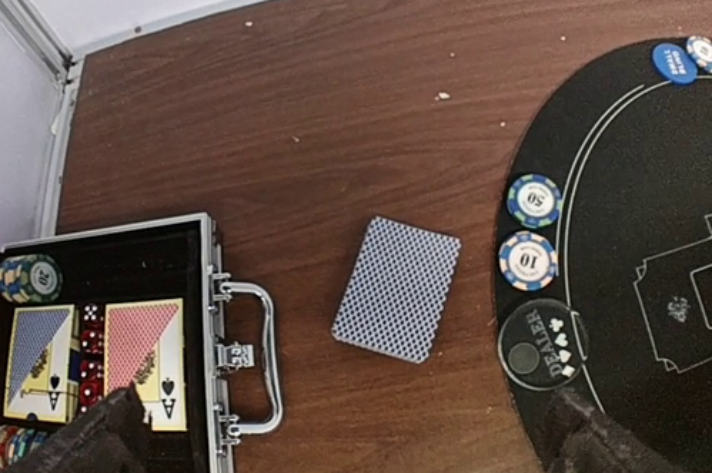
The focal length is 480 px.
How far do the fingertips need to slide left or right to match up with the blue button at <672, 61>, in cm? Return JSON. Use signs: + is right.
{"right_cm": 31.0}
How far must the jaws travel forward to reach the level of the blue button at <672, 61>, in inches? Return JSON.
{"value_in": 12.6}
